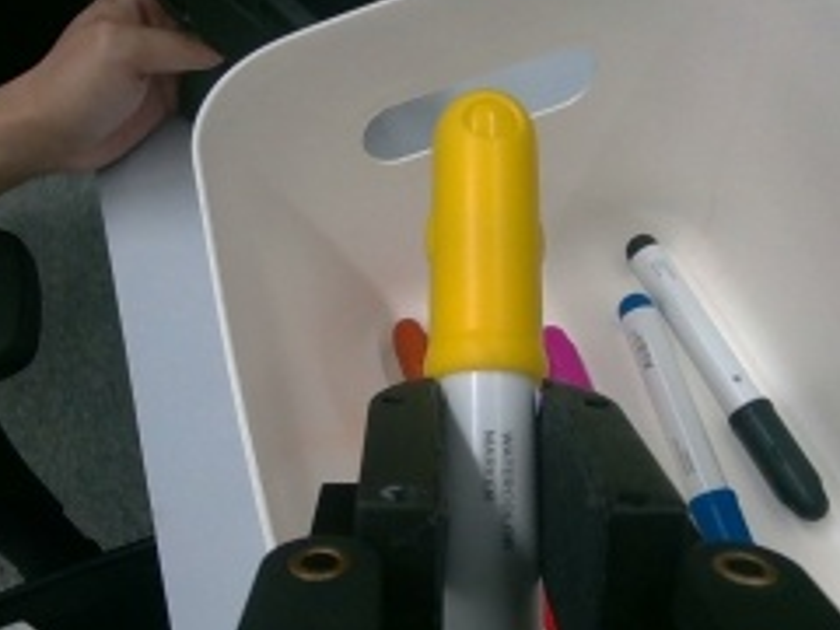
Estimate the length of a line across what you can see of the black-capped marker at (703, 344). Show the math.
True size ≈ 13.2 cm
Endpoints: (633, 238), (817, 515)
Size in pixels = √((817 - 633)² + (515 - 238)²) = 333 px
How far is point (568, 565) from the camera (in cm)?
8.3
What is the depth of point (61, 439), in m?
1.14
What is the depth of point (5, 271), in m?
0.36
